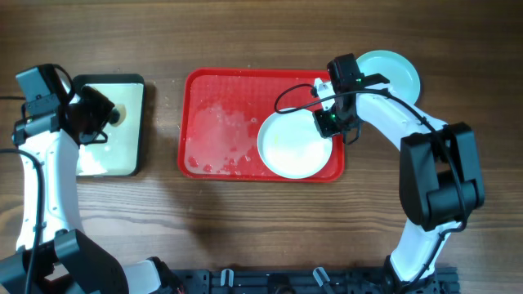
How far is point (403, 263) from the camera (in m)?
0.651
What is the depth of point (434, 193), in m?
0.493
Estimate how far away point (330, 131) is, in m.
0.837
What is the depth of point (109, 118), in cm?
73.0
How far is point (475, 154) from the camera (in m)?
0.490
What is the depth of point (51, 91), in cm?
58.9
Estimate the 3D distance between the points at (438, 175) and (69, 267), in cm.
47.4
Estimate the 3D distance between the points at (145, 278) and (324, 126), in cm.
47.7
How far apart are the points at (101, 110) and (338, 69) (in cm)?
47.0
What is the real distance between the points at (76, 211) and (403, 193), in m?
0.442
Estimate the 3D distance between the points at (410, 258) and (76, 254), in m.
0.502
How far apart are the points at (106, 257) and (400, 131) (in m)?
0.428
